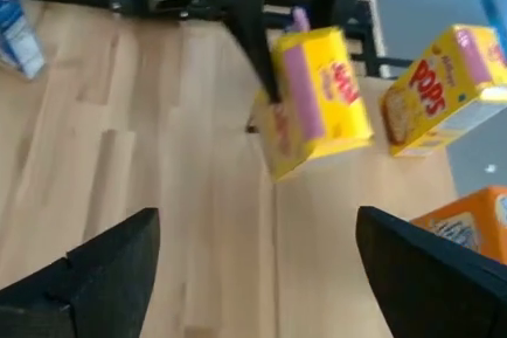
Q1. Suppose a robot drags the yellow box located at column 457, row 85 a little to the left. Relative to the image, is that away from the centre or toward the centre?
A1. toward the centre

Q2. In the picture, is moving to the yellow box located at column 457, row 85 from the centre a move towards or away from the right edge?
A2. towards

